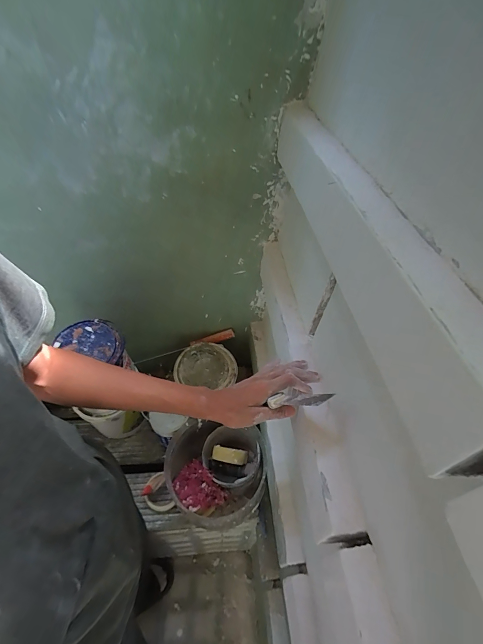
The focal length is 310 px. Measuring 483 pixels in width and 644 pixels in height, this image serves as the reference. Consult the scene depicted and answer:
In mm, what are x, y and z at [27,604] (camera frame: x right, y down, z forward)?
(-177, 234, 254)

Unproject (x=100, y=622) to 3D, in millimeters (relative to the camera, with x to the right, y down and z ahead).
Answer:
(-175, 373, 381)

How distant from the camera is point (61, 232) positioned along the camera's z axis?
2.121 ft

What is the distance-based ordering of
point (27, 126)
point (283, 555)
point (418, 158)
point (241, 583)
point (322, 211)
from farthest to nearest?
point (241, 583)
point (418, 158)
point (283, 555)
point (27, 126)
point (322, 211)

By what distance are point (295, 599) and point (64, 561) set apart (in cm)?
42.7

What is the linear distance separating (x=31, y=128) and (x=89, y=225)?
0.178 meters

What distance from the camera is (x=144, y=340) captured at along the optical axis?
932 mm

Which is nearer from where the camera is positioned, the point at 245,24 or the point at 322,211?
the point at 322,211

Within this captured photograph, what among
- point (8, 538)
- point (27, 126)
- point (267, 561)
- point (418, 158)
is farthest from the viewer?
point (267, 561)

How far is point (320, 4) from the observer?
400 mm

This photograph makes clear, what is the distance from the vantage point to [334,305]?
480 mm

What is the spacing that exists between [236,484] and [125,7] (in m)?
0.866

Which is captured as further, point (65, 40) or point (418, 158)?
point (418, 158)

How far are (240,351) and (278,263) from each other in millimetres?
371

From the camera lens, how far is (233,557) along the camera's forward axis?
1178 mm

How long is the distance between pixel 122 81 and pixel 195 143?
13.6 cm

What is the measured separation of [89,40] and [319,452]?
25.88 inches

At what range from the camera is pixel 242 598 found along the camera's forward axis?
107.7 cm

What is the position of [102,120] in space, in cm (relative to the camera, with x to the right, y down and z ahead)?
(-23.2, -33.5, 51.2)

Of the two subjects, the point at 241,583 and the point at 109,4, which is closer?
the point at 109,4

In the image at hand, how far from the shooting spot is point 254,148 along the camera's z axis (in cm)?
55.8

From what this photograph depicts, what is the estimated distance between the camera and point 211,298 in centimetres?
82.8

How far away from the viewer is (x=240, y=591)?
3.589ft
